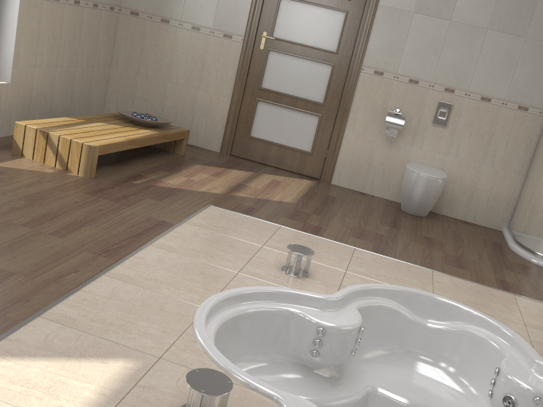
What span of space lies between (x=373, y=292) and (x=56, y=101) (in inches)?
128

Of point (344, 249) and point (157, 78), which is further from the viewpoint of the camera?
point (157, 78)

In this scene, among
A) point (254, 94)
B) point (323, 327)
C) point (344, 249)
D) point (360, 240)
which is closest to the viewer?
point (323, 327)

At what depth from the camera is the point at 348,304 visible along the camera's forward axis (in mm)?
3309

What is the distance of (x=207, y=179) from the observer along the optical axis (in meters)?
4.93

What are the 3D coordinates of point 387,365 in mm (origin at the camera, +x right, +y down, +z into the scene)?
(632, 880, 3496)

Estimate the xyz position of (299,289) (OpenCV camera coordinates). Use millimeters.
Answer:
(138, 431, 3220)

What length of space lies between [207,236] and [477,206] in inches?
112

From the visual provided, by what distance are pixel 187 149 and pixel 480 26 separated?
106 inches

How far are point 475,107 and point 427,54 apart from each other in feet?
1.95

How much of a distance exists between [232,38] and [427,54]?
169cm

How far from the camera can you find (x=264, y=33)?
18.6 feet

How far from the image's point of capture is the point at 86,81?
5.69 meters

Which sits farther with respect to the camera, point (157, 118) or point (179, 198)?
point (157, 118)

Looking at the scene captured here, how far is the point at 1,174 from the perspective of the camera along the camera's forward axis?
3883mm

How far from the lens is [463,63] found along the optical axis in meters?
5.34

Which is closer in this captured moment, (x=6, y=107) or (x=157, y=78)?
(x=6, y=107)

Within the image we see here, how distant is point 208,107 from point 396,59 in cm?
172

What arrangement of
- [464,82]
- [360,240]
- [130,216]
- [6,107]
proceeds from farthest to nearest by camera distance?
[464,82] → [6,107] → [360,240] → [130,216]

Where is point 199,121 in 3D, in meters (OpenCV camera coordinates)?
(-0.67, -0.76, 5.97)

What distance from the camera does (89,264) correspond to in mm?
2927

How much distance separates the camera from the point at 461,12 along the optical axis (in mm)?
5263

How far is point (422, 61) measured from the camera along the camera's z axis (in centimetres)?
541
